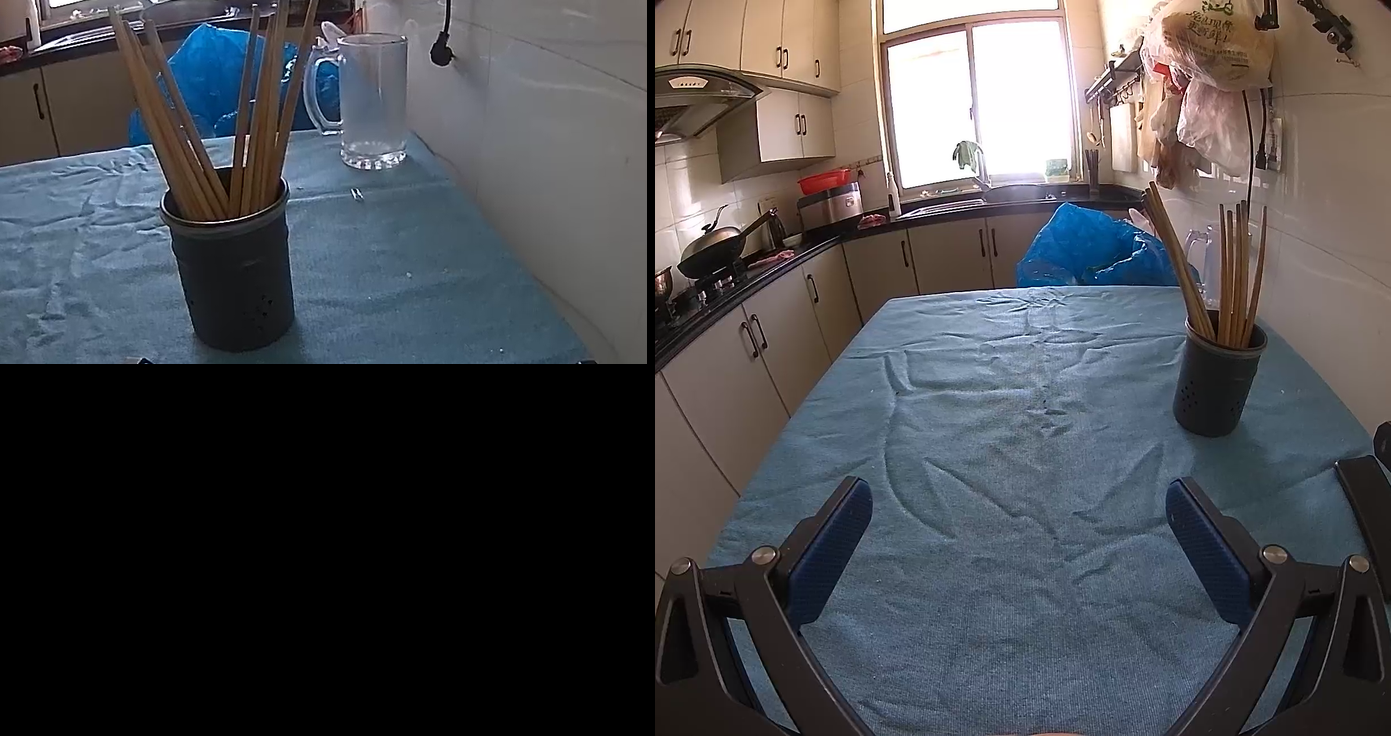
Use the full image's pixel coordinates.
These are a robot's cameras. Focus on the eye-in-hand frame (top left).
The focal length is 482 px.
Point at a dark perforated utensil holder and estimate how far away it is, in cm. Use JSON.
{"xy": [234, 265], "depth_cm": 27.4}
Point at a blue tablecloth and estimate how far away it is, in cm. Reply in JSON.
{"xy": [370, 309], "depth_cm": 35.0}
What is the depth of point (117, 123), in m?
1.470
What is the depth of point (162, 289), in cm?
36.3
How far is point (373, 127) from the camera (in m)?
0.548
